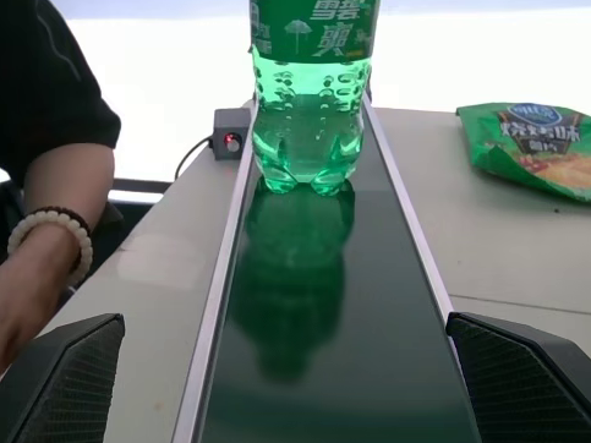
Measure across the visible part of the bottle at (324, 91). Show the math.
True span ≈ 5.3 cm
Edge pixels: (257, 91), (364, 91)
Apparent span = 364 - 257 = 107 px
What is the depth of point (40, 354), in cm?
7.6
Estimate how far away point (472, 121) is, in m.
0.485
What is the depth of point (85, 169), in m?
0.515
